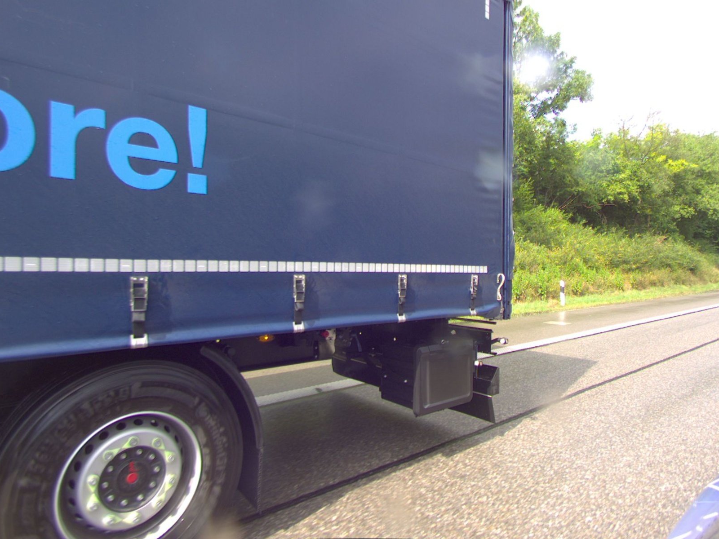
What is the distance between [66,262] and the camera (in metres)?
1.68

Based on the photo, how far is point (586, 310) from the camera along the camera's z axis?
15.3 meters

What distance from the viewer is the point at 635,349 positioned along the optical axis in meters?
7.87

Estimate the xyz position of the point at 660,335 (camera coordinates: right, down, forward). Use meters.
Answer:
(6.47, 1.37, 9.55)

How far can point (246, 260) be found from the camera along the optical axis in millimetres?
2160

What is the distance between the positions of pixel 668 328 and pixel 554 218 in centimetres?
2095

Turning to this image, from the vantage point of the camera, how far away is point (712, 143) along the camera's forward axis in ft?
158

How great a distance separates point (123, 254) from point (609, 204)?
42961 mm

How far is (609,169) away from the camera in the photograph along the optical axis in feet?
121

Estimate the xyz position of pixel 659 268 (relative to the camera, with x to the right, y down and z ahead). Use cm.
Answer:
(2281, -8, 3379)

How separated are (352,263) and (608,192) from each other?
3680 centimetres

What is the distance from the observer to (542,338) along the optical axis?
909cm

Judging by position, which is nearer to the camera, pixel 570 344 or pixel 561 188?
pixel 570 344

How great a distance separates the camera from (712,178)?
47.9 meters

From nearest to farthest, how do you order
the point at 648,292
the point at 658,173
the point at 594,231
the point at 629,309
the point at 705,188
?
the point at 629,309
the point at 648,292
the point at 594,231
the point at 658,173
the point at 705,188

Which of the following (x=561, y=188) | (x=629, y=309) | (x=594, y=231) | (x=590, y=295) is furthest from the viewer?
(x=561, y=188)

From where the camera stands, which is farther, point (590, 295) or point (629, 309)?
point (590, 295)

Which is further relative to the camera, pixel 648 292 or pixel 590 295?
pixel 648 292

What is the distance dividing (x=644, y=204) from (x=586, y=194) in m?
8.98

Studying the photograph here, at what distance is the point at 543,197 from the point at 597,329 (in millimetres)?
25596

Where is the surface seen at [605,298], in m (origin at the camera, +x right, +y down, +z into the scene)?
(11.65, 1.34, 21.04)

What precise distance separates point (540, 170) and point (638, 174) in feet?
28.6

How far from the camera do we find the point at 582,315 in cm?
1337
